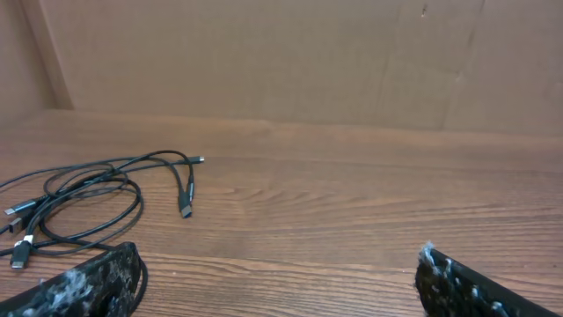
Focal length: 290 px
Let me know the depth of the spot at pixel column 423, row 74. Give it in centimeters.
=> 56.1 cm
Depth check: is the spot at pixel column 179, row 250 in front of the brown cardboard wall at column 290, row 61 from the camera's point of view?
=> yes
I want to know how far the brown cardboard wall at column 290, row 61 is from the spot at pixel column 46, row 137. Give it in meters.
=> 0.482 m
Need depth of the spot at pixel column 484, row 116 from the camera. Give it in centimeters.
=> 59.5 cm
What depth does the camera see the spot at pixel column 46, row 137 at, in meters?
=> 0.526 m
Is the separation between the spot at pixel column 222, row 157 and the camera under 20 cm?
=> no
